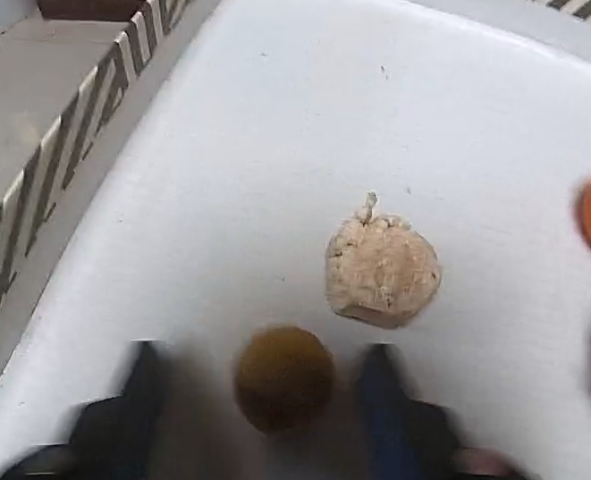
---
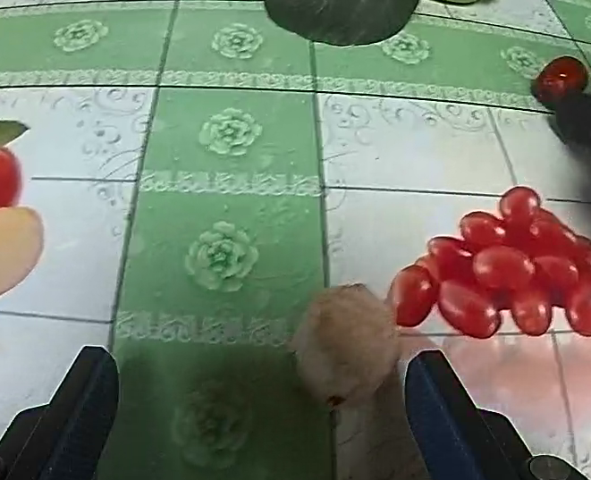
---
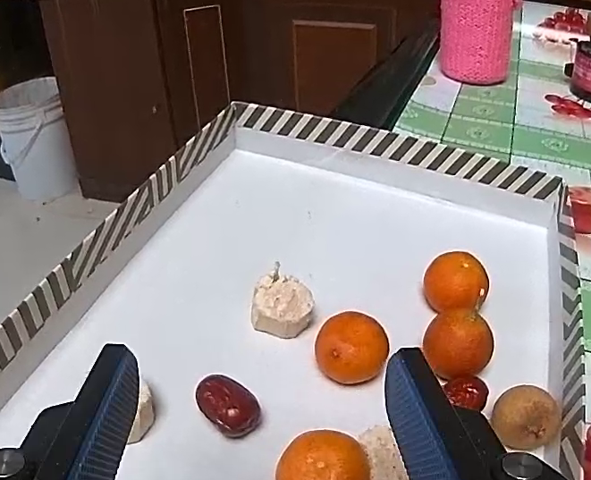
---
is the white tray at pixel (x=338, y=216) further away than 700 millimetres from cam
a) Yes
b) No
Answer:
b)
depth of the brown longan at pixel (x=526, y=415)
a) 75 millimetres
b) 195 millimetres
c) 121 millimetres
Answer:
b)
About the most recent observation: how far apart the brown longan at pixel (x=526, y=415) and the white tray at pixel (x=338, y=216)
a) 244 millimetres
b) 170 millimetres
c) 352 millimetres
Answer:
b)
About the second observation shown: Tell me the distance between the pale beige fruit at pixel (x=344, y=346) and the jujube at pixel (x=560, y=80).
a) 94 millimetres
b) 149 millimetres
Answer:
b)
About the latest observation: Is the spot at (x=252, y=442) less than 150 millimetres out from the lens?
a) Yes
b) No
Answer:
b)
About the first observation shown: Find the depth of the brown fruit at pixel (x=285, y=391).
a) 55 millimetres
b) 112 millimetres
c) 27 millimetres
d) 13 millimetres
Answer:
b)
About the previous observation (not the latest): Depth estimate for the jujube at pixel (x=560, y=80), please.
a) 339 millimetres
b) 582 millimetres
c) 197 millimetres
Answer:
c)
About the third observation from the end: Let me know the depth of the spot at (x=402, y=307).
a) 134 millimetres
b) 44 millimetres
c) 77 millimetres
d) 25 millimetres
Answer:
a)
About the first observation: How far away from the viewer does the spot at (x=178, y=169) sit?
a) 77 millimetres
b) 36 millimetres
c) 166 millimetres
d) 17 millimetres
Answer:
c)
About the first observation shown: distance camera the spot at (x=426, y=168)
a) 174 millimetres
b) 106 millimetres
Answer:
a)
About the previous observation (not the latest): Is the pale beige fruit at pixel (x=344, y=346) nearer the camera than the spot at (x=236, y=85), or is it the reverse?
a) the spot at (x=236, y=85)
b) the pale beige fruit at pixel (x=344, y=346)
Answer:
b)
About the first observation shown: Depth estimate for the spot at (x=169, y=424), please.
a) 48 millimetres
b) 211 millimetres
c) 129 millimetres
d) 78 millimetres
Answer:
c)
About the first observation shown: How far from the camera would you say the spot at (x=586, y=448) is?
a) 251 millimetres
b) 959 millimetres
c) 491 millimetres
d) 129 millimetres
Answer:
d)
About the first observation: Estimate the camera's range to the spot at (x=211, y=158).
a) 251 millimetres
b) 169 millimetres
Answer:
b)
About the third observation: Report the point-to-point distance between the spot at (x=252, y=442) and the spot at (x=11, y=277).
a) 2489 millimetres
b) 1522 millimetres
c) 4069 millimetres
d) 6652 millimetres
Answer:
b)
